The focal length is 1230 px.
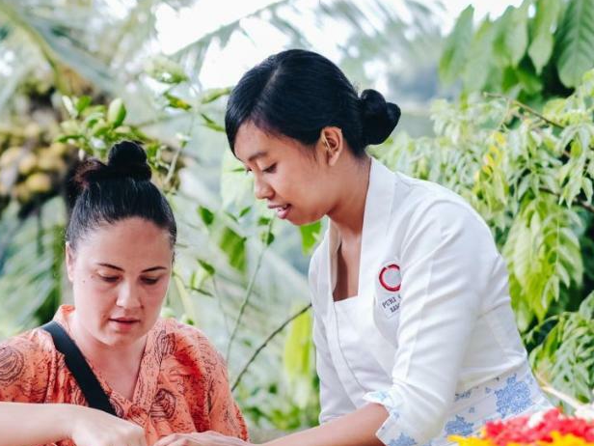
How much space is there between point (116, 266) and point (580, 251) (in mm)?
2276

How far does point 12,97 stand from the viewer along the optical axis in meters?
7.40

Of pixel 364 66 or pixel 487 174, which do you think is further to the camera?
pixel 364 66

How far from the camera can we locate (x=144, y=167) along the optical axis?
2616 millimetres

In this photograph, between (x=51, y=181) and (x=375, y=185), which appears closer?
(x=375, y=185)

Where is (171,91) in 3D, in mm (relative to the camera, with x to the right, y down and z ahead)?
(-439, -460, 4306)

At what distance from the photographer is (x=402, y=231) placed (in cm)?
234

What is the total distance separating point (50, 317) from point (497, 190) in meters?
3.89

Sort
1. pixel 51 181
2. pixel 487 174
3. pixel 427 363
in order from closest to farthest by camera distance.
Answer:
pixel 427 363
pixel 487 174
pixel 51 181

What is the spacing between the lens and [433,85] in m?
18.4

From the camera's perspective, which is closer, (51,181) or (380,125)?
(380,125)

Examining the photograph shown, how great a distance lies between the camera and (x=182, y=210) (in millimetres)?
6136

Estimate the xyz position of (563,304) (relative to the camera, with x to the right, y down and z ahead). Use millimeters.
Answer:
(880, 272, 4191)

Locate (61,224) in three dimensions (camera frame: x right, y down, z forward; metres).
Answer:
(-1.30, 0.01, 6.75)

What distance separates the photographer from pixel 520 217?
3900 millimetres

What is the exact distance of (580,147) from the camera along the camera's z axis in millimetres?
3647

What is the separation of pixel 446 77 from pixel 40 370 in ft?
8.52

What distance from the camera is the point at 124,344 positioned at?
248 cm

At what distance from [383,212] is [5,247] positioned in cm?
583

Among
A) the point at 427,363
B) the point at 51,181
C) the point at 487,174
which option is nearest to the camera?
the point at 427,363

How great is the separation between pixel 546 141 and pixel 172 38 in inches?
176

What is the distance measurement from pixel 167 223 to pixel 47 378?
0.40m

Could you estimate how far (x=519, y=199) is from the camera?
3928 mm
